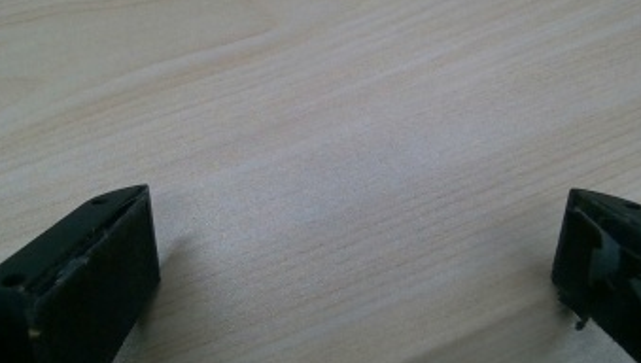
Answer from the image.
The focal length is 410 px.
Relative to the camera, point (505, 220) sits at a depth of 4.1 in.
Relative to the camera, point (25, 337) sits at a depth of 2.2 in.
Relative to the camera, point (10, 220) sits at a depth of 4.2 in.
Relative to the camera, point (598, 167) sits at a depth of 4.3 in.
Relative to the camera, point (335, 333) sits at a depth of 3.7 in.
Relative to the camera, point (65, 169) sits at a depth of 4.4 in.
